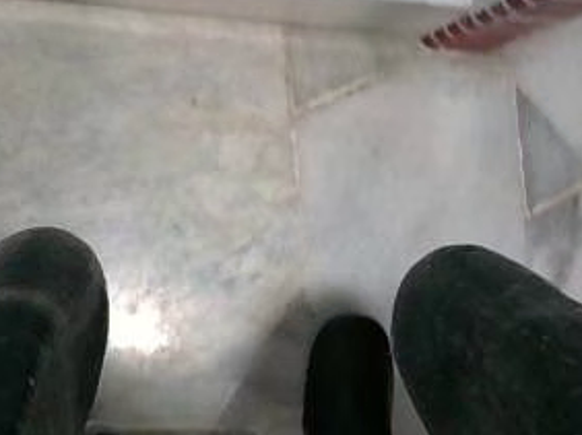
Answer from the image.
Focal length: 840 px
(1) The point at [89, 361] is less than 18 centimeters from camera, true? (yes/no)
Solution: Yes.
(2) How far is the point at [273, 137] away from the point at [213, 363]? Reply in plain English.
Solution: The straight-line distance between the point at [273, 137] and the point at [213, 363] is 18.9 centimeters.
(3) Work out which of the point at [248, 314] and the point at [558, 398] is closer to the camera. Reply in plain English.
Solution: Out of the point at [248, 314] and the point at [558, 398], closest to the camera is the point at [558, 398].
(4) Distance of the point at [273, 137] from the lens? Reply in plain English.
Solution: The point at [273, 137] lies at roughly 68.1 centimeters from the camera.
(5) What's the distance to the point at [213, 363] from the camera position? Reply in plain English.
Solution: Seen from the camera, the point at [213, 363] lies at a depth of 65.8 centimeters.
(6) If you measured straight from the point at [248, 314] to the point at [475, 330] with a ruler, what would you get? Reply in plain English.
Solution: Straight-line distance, the point at [248, 314] to the point at [475, 330]: 58.9 centimeters.
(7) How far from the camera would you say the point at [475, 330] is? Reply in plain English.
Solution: The point at [475, 330] has a depth from the camera of 8.6 centimeters.
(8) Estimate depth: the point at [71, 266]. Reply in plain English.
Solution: The point at [71, 266] appears at a camera distance of 9.0 centimeters.
